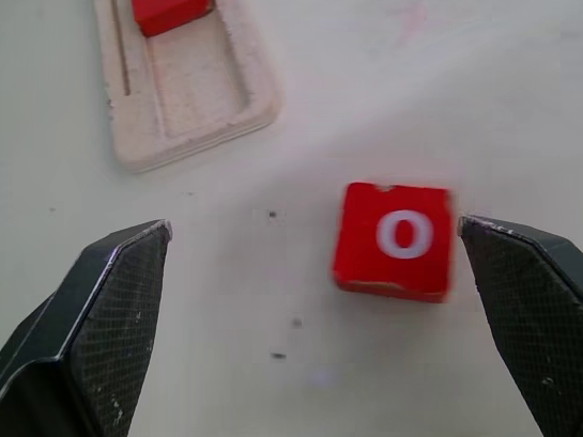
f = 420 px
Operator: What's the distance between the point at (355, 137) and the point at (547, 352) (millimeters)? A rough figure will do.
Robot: I'd say 90 mm.
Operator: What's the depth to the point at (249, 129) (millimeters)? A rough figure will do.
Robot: Around 152 mm.
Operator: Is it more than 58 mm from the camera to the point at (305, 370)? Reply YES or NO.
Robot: YES
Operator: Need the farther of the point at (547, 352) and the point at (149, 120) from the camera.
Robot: The point at (149, 120), I'd say.
